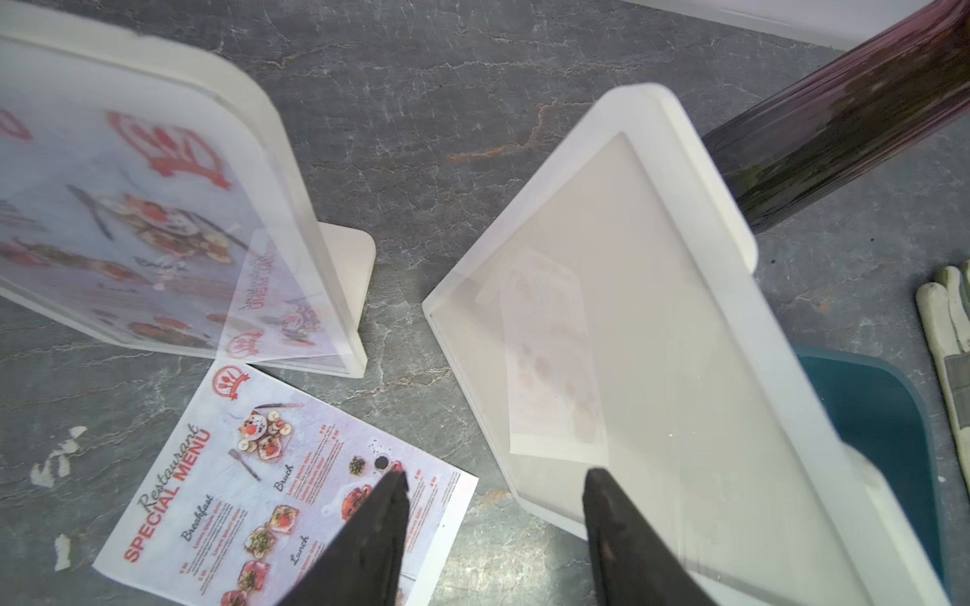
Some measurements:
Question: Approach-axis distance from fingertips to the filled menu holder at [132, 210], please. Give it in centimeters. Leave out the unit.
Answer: 3.9

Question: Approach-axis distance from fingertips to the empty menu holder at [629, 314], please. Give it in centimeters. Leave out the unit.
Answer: 4.3

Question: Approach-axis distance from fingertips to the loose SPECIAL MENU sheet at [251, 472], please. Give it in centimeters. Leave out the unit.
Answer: 9.9

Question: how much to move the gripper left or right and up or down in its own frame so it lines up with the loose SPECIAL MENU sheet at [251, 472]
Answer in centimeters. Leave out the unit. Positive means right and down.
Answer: -16.6, 12.1

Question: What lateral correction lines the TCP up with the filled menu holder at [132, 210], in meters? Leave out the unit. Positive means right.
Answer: -0.106

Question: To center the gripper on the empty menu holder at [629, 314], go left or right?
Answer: right

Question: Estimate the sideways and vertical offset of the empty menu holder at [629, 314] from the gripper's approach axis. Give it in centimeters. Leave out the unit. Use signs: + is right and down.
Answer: 4.9, -2.9

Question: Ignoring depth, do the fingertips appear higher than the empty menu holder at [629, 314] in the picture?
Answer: no

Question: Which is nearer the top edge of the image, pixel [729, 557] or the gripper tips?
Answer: the gripper tips

